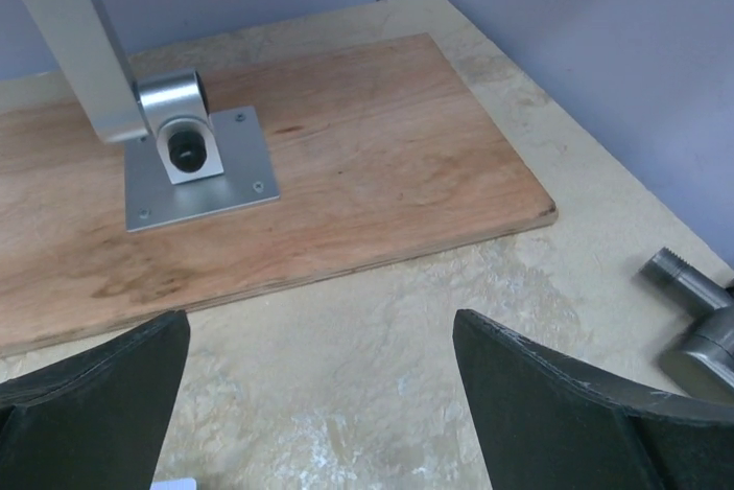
How far ahead of your fingertips is the metal stand at <187, 161>, counting only the way the gripper faces (cm)?
Answer: 14.6
sideways move needed to align with the metal stand at <187, 161> (cm)? Count right as positive.
Answer: -8.2
State the lateral offset of the metal pipe fitting at <708, 322> with respect to the gripper tips. (in cm) Count right as positive.
Answer: 19.9
After going 2 centimetres forward, am I still short of the metal pipe fitting at <708, 322>? Write 1 for yes and 0 for no.
Answer: 1
